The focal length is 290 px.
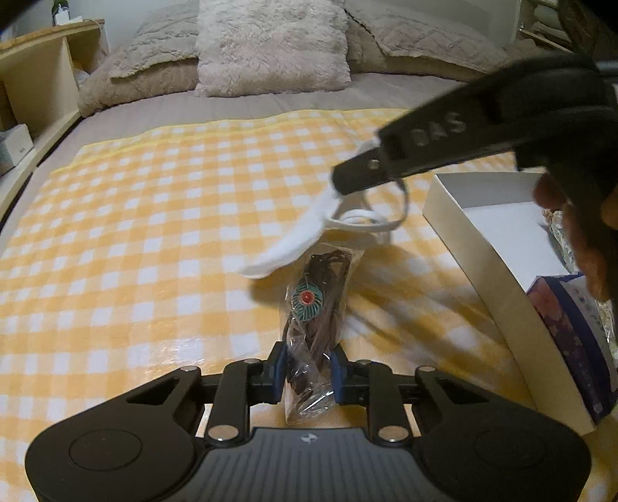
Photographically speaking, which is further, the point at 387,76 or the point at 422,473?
the point at 387,76

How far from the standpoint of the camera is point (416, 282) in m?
0.235

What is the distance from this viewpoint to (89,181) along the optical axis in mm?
307

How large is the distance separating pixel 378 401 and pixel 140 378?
6.40 inches

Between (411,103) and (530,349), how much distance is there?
56.4cm

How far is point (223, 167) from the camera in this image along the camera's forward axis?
0.336m

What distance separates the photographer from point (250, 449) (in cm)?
5.5

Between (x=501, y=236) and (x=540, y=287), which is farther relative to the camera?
(x=501, y=236)

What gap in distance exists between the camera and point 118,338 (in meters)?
0.180

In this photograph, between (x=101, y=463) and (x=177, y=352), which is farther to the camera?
(x=177, y=352)

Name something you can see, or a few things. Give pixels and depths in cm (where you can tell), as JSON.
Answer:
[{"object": "yellow checked cloth", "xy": [155, 232], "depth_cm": 25.5}, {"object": "bed", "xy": [270, 100], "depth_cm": 49.8}, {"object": "clear bag", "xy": [315, 328]}, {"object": "white mask", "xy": [294, 239]}, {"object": "fluffy pillow", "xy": [270, 46], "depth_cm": 45.6}]

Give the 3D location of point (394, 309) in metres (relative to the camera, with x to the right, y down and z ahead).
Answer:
(0.068, 0.021, 0.219)

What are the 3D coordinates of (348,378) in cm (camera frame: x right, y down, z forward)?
(1.5, 3.6, 10.2)

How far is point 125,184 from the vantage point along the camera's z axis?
0.305m

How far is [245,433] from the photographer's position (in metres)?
0.062

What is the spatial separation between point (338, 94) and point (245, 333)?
562mm

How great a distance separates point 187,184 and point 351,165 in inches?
9.95

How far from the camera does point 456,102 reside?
0.202 feet
